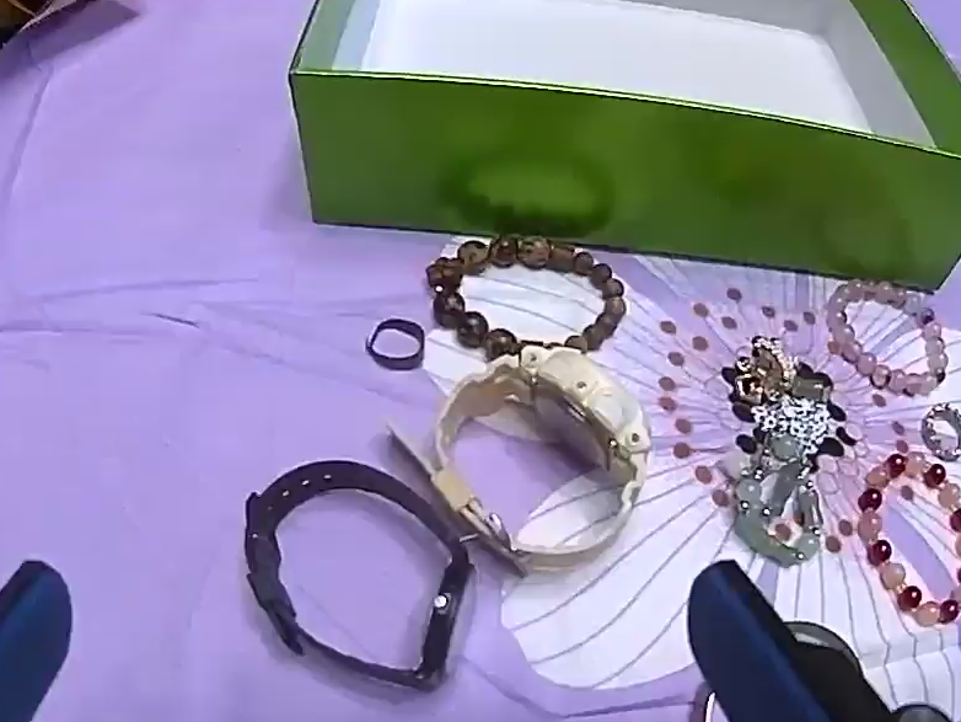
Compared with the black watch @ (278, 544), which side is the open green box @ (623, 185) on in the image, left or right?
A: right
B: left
A
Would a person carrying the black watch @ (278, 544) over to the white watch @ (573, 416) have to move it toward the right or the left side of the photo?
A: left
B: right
B
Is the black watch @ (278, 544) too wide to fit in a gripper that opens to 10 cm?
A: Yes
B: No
B
